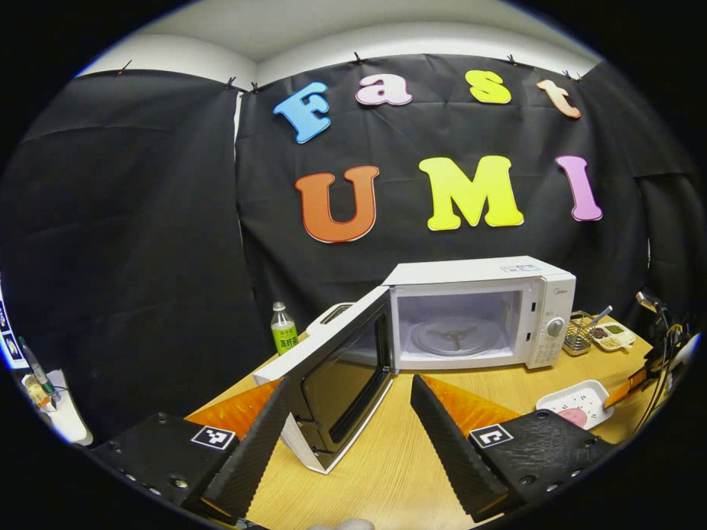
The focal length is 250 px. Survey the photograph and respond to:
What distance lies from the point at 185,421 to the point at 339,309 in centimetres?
50.7

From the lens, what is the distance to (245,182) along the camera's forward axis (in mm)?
837

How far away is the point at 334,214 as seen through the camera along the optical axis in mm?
798

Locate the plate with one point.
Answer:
(577, 406)

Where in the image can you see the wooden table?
[398, 467]

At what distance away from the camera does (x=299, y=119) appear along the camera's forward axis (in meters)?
0.780

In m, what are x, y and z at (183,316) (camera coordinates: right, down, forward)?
(-0.571, 0.190, 0.662)

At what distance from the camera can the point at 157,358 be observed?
1.857 ft

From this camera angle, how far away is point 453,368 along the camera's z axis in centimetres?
44.2

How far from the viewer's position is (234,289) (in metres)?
0.804

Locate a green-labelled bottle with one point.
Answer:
[283,330]

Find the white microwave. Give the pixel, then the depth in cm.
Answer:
(481, 315), 56.1 cm

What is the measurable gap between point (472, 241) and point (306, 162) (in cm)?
64.6

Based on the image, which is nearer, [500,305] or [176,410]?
[500,305]

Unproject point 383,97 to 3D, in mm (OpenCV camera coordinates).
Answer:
(108, -721, 713)

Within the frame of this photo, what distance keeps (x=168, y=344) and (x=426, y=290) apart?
0.813 m

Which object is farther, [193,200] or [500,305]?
[193,200]

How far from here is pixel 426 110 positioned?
0.692 meters

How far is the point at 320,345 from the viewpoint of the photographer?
23.4 centimetres

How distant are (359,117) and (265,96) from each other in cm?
48.0

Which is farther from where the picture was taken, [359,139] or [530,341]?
[359,139]
